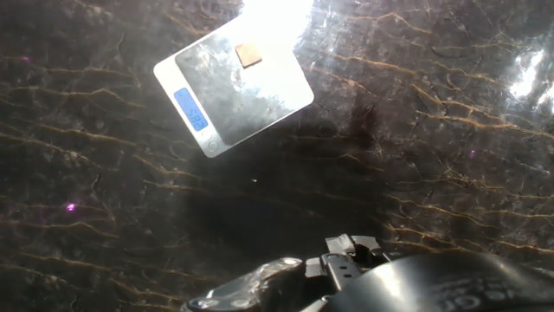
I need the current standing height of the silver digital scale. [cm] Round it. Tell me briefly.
It stands 2 centimetres high.
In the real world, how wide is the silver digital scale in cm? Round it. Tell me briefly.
I'd estimate 13 centimetres.
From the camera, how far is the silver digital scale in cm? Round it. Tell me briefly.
Its depth is about 39 centimetres.
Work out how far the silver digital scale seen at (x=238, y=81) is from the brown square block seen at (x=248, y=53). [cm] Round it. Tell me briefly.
That's roughly 3 centimetres.
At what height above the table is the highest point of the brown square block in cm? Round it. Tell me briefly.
It reaches 2 centimetres.
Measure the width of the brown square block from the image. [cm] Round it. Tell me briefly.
I'd say 2 centimetres.
